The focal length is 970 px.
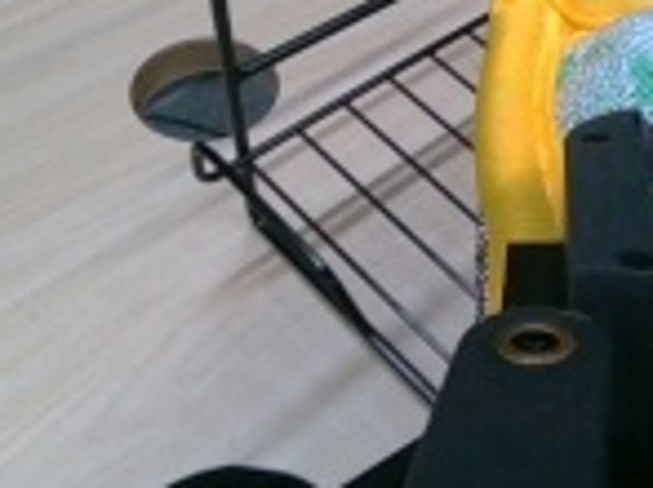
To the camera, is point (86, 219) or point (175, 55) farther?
point (175, 55)

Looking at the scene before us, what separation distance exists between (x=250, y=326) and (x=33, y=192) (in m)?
0.085

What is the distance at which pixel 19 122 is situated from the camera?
1.147 feet

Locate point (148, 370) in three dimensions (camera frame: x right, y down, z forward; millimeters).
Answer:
(-47, 35, 296)

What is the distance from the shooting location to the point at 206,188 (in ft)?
1.086

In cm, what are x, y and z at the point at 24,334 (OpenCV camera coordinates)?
(-8.1, 2.4, 30.5)

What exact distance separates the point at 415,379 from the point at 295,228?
66 mm

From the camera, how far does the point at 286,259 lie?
0.314 metres

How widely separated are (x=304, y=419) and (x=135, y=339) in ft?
0.180

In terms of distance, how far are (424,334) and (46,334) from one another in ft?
0.348

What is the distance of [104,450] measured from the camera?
0.931 ft

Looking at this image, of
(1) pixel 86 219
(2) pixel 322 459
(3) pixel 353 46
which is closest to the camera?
(2) pixel 322 459

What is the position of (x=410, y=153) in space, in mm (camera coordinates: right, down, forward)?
(30, -32, 337)

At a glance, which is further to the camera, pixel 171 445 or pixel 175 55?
pixel 175 55

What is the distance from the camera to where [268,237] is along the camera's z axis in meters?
0.319

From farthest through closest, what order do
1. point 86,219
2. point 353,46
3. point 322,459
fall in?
point 353,46 > point 86,219 > point 322,459

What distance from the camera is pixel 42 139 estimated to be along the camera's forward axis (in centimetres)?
34.5

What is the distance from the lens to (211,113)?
1.180 feet

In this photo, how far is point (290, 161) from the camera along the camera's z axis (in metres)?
0.337

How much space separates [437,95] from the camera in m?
0.351

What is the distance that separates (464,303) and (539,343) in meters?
0.231

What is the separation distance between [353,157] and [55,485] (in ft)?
0.431
